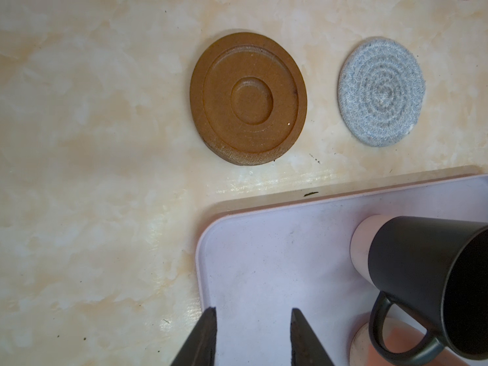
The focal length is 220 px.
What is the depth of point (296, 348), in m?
0.08
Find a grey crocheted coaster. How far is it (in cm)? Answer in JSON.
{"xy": [380, 81], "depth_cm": 23.4}
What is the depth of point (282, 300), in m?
0.23
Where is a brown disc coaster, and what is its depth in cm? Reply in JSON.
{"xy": [247, 88], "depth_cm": 20.4}
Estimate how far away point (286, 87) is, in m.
0.21
